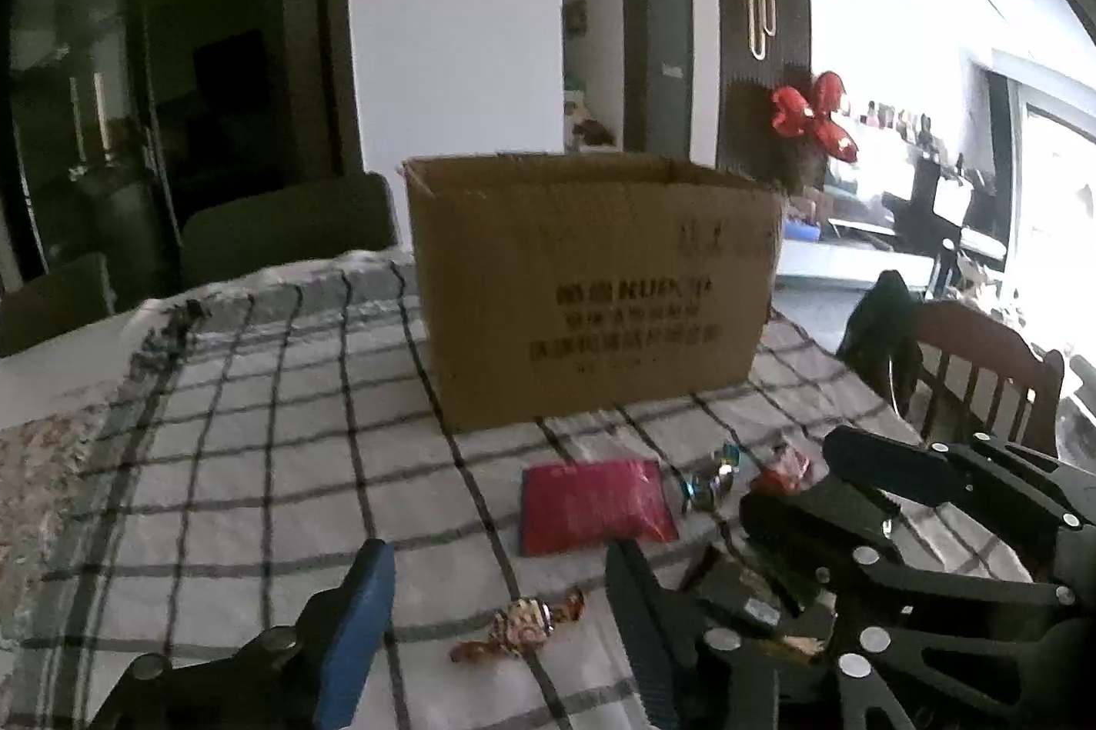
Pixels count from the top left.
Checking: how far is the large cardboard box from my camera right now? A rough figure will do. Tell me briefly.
Looks like 10 in.
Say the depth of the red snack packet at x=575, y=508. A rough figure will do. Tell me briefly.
Maybe 9 in.
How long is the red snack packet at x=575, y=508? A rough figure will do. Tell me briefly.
That's around 3 in.
